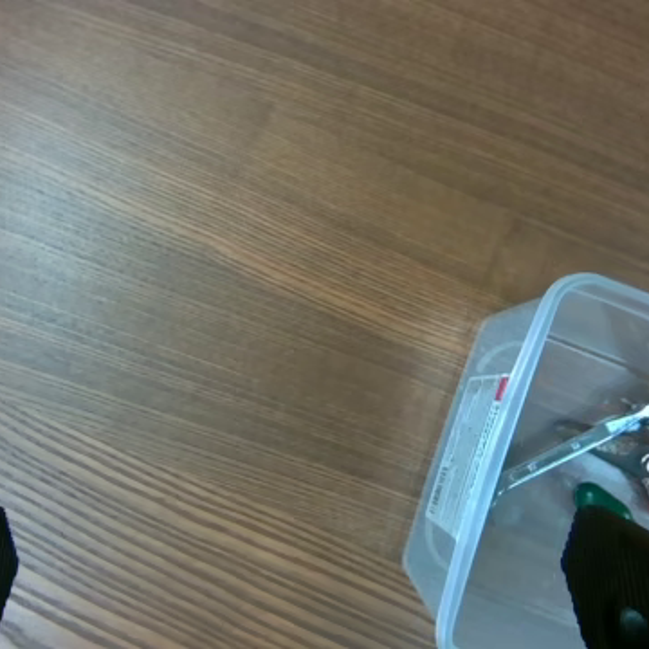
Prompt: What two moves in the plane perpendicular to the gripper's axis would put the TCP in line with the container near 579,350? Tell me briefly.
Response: It's 175mm right and 99mm down.

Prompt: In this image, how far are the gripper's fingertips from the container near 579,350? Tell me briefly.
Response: The container near 579,350 lies roughly 318mm from the fingertips.

